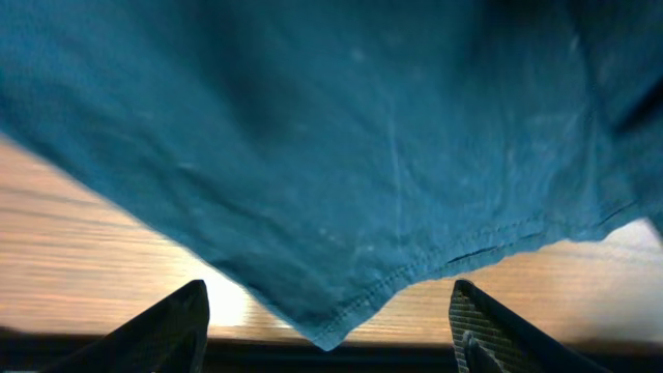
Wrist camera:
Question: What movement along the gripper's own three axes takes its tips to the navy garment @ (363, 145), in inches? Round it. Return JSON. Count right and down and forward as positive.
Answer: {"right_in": 1, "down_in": -1, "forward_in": 2}

